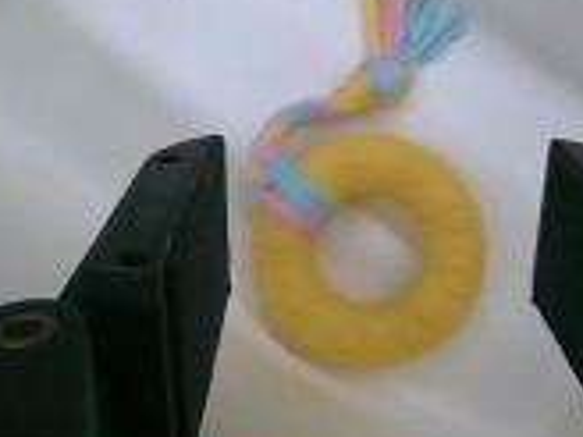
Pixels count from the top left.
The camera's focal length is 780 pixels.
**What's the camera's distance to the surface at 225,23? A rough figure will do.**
It's roughly 10 inches from the lens.

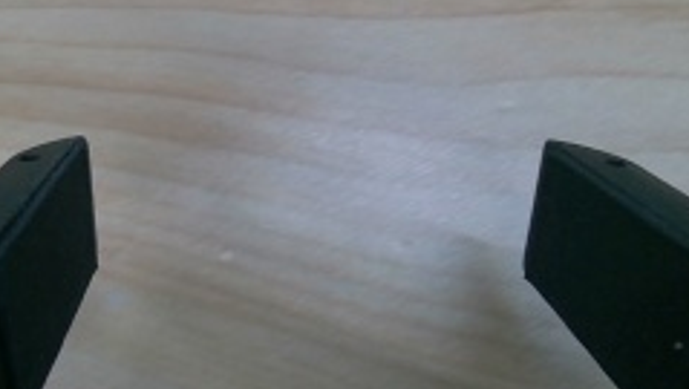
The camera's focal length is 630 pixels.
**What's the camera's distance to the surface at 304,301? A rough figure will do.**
It's roughly 5 inches from the lens.

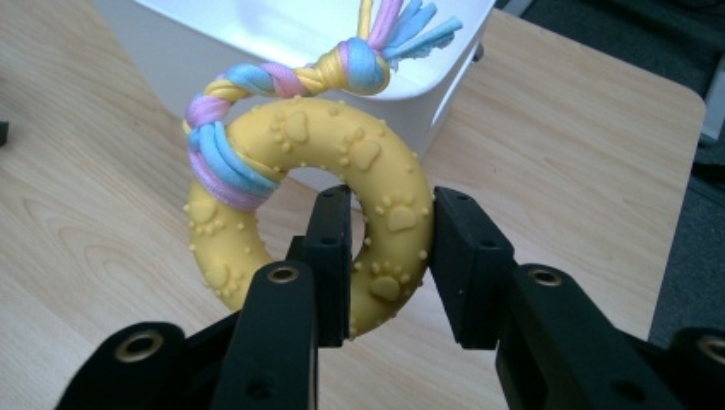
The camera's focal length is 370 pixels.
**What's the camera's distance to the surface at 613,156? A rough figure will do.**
It's roughly 14 inches from the lens.

